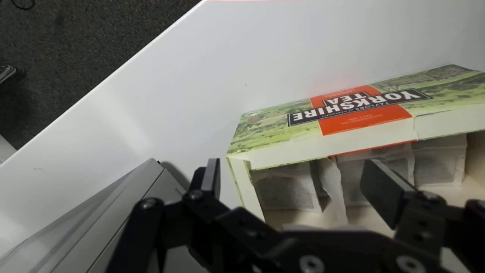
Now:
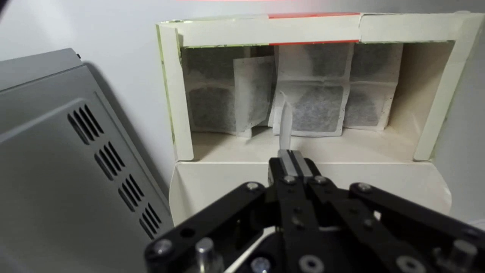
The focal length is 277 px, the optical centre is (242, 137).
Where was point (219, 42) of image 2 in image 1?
[282, 162]
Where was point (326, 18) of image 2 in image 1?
[379, 126]
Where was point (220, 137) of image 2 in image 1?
[291, 213]
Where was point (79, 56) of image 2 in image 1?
[159, 162]
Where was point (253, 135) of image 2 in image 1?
[323, 211]
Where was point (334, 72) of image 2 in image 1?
[394, 147]
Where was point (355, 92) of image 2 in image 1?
[421, 156]
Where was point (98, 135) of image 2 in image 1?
hidden
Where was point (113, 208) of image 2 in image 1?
out of view
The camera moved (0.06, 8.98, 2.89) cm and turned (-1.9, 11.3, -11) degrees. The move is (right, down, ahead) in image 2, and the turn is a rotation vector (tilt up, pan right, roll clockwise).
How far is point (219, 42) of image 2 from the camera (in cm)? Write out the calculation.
In image 1: (282, 162)
Lens distortion: small
Corrected for the turn = (282, 162) rotated by (1.9, -11.3, 11) degrees = (223, 155)
Disparity in y = 155 - 42 = 113 px
Pixels from centre = 155 - 137 = 18 px
Depth = (focal length × move down - pixels from centre × move ahead) / disparity = (277 × 8.98 - 18 × 2.89) / 113 = (2487.46 - 52.02) / 113 = 2435.44 / 113 = 21.6 cm
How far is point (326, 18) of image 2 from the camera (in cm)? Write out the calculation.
In image 1: (379, 126)
Lens distortion: small
Corrected for the turn = (379, 126) rotated by (1.9, -11.3, 11) degrees = (317, 137)
Disparity in y = 137 - 18 = 119 px
Pixels from centre = 137 - 137 = 0 px
Depth = (focal length × move down - pixels from centre × move ahead) / disparity = (277 × 8.98 - 0 × 2.89) / 119 = (2487.46 - 0) / 119 = 2487.46 / 119 = 20.9 cm
